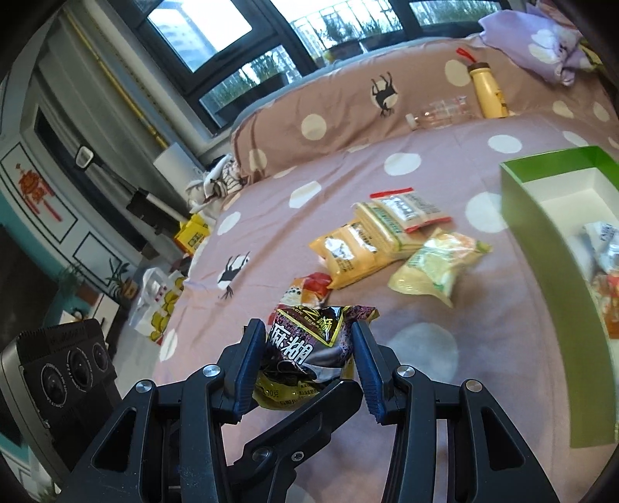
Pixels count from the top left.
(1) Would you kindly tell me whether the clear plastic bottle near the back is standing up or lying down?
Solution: The clear plastic bottle is lying on its side.
(2) Please report the distance between the lens and point (405, 213). Roughly is fine. Reply in plain English.
Solution: Relative to the camera, point (405, 213) sits at a depth of 26 cm.
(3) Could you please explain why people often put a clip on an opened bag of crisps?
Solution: A clip keeps air and moisture out so the crisps stay crunchy for longer.
(4) Is distance camera to point (361, 74) smaller than 76 cm?
Solution: Yep.
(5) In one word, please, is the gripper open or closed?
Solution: Closed
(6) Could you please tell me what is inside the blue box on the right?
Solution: The box on the right is actually green, and it has some small wrapped packets inside.
(7) Estimate the distance between the camera and point (415, 377). Roughly is fine. Reply in plain English.
Solution: Point (415, 377) is at a depth of 7 cm.
(8) Which is closer: the yellow-green pouch at (437, 266), the crumpled black-and-gold snack bag at (309, 348)? Reply in plain English.
Solution: For the yellow-green pouch at (437, 266) versus the crumpled black-and-gold snack bag at (309, 348), closer to the camera is the crumpled black-and-gold snack bag.
